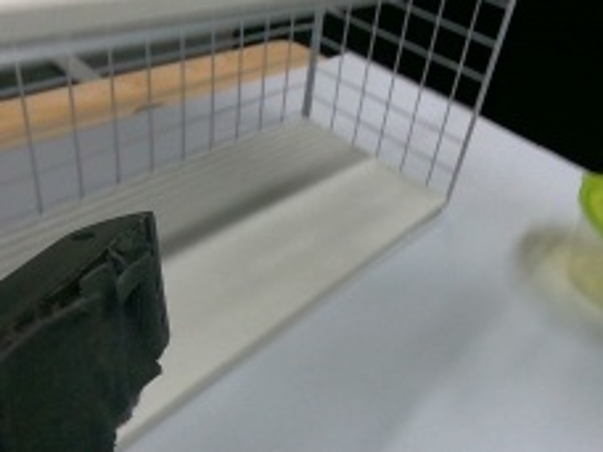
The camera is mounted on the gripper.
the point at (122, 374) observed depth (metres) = 0.08
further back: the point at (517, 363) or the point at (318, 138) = point at (318, 138)
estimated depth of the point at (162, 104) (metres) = 0.51
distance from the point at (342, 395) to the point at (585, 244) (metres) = 0.21
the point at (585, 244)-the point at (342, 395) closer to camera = point at (342, 395)
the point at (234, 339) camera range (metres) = 0.31
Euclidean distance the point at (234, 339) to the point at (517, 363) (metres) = 0.17
